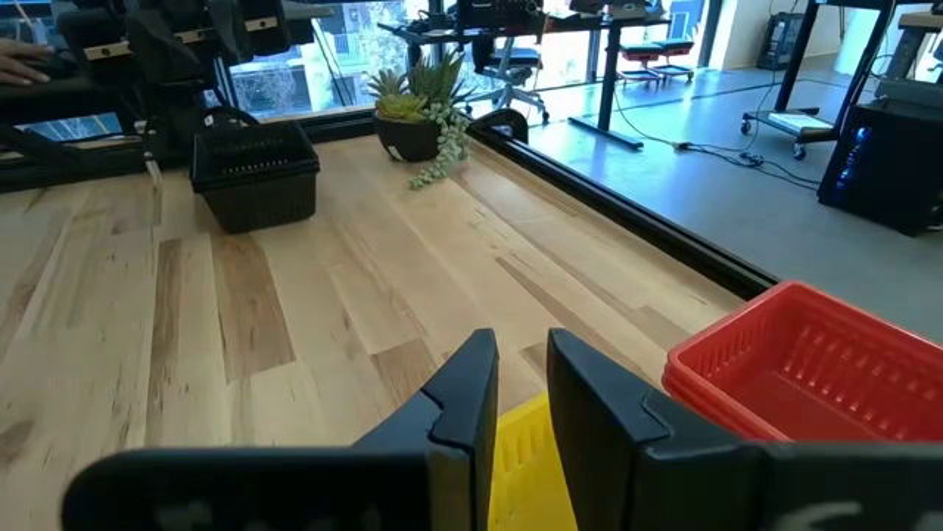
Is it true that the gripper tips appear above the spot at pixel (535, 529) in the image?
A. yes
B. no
A.
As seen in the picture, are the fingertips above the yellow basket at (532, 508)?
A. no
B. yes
B.
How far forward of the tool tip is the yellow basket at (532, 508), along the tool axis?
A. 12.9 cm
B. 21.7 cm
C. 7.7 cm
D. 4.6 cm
C.
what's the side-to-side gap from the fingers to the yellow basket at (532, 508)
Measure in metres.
0.015 m to the right
